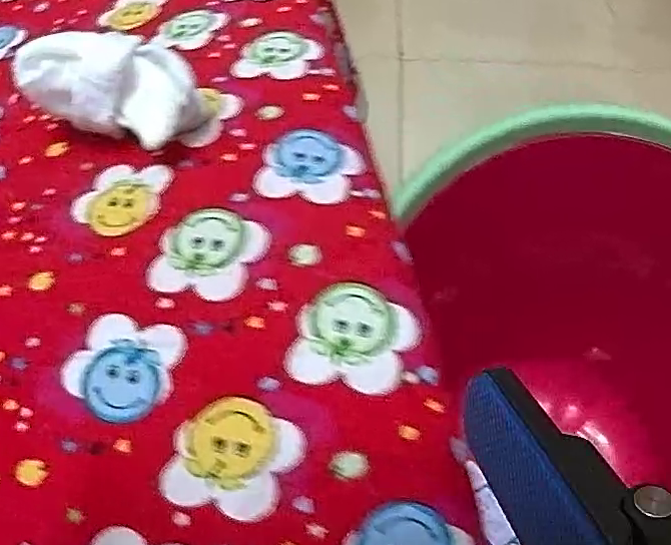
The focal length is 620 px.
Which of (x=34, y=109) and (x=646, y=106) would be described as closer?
(x=34, y=109)

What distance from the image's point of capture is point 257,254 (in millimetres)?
208

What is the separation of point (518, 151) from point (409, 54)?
0.944m

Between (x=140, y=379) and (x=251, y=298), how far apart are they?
44 mm

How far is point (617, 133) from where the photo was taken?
0.281 metres

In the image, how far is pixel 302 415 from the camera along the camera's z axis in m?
0.176

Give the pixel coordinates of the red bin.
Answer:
(635, 304)

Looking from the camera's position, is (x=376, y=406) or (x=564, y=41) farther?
(x=564, y=41)

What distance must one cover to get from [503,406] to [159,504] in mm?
106

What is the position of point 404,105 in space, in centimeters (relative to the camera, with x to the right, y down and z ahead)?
(12.8, -29.3, 107.7)

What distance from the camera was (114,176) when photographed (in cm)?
23.6

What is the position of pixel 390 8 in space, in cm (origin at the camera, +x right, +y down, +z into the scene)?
(13.2, -55.7, 124.4)

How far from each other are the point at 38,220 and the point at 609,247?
0.970 ft

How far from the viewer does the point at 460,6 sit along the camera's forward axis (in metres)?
1.243

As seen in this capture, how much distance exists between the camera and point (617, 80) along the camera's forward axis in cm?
109.1

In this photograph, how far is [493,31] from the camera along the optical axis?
118.8cm

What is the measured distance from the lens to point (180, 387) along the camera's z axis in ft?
0.605

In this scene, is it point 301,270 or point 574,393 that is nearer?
point 301,270
